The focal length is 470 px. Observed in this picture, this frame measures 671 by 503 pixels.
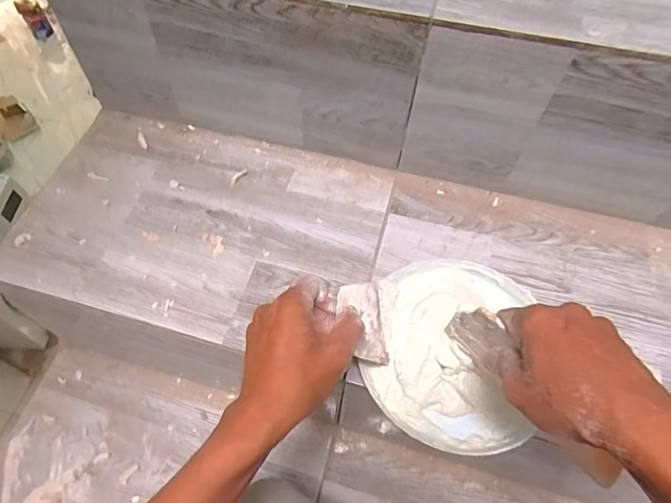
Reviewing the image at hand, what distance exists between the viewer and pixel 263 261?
1.628ft

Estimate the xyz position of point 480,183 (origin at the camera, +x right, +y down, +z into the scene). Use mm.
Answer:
(169, -79, 557)

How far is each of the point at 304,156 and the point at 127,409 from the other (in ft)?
1.32

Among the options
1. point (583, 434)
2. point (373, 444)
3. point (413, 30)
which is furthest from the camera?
point (373, 444)

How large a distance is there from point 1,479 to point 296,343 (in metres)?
0.49

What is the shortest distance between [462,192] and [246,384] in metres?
0.35

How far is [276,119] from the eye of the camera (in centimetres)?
55.0

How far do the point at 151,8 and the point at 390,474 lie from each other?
58.6cm

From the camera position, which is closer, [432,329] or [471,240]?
[432,329]

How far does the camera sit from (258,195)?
0.55m

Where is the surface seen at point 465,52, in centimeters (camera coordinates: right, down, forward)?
(11.4, -17.6, 42.1)

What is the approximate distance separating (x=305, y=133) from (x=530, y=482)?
1.637 feet

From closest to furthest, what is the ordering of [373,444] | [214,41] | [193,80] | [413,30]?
1. [413,30]
2. [214,41]
3. [193,80]
4. [373,444]

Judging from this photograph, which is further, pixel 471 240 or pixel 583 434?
pixel 471 240

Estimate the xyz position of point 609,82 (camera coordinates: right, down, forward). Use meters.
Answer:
(0.233, -0.144, 0.412)

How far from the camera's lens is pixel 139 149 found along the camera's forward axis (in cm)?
57.4

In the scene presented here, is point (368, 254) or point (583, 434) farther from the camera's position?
point (368, 254)

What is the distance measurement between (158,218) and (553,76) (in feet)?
1.38

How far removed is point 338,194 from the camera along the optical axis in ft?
1.80

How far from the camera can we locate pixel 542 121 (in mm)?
459

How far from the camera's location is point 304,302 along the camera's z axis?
341mm

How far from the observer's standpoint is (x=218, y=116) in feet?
1.88

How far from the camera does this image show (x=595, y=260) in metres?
0.51
